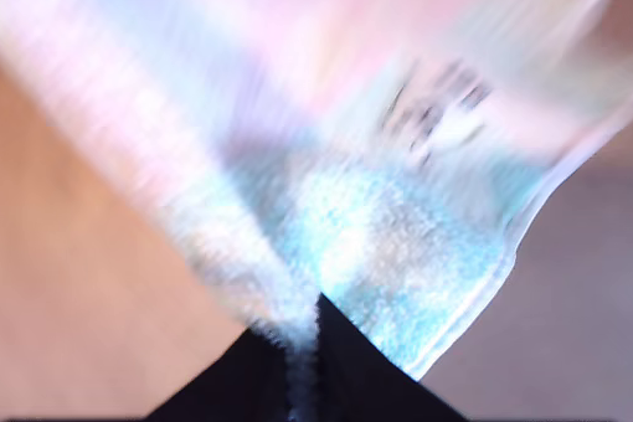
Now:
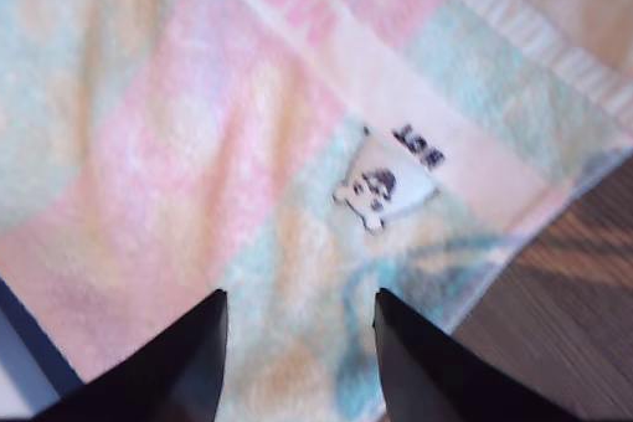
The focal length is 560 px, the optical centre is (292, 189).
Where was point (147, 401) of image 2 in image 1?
on the gripper
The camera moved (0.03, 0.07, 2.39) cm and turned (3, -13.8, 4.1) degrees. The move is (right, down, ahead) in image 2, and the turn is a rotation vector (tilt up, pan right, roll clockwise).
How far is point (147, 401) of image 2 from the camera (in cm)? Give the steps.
Match in image 1: it moves with the camera, so can't triangulate
Depth ≈ 8.2 cm
